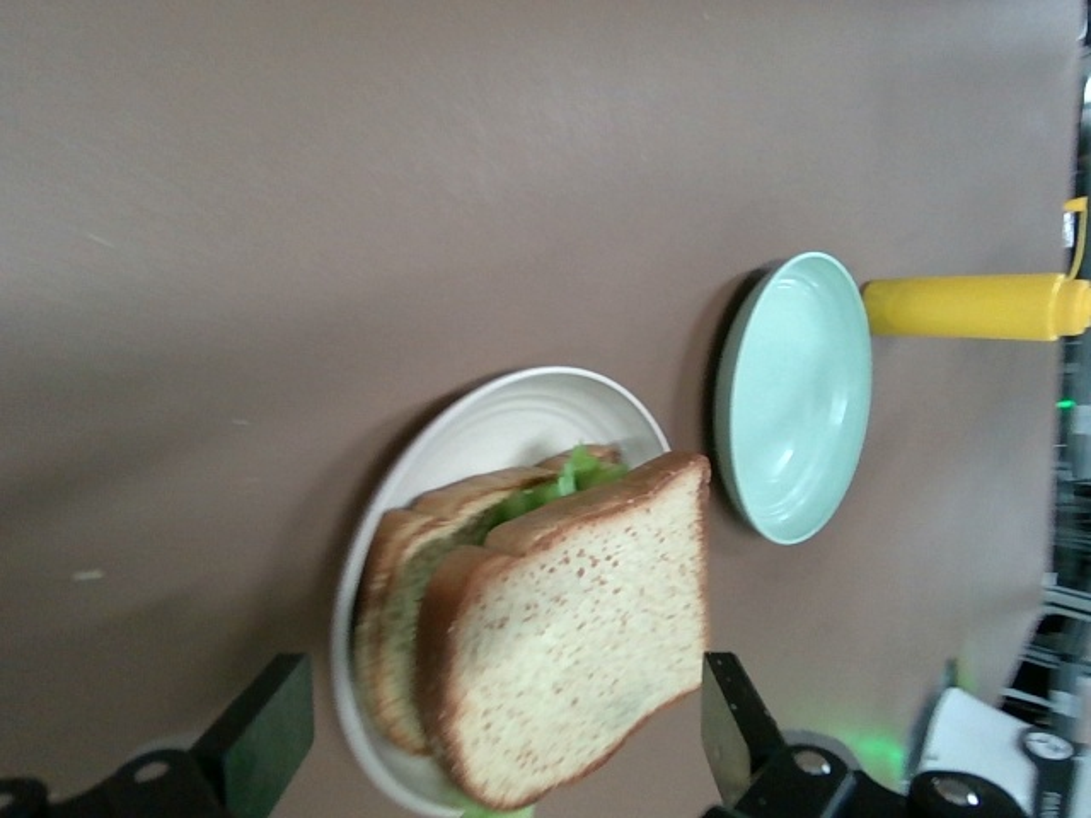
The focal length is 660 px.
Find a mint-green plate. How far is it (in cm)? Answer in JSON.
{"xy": [793, 379], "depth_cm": 46.9}
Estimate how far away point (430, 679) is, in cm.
22.4
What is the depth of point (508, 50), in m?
0.283
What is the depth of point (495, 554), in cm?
23.4
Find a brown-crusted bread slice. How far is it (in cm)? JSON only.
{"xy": [563, 631], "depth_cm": 25.1}
